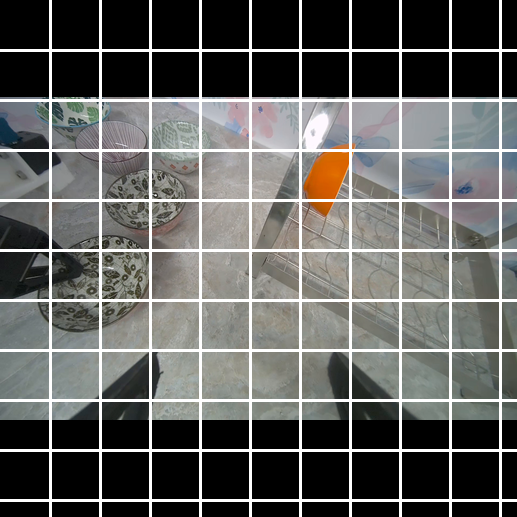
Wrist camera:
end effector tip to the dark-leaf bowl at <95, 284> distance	0.27 m
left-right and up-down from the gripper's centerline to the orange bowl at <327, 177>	Right by 0.14 m and up by 0.06 m
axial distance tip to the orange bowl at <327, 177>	0.25 m
